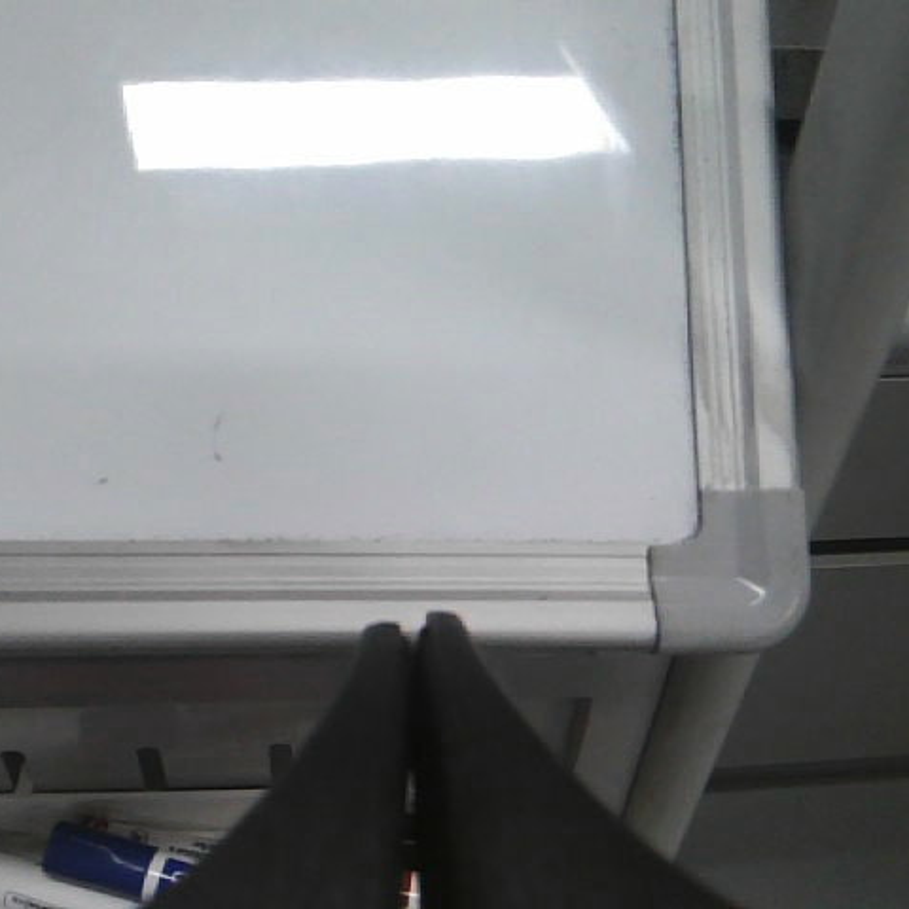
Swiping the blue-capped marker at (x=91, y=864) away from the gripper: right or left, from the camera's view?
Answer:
left
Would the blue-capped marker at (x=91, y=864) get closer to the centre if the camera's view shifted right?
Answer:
no
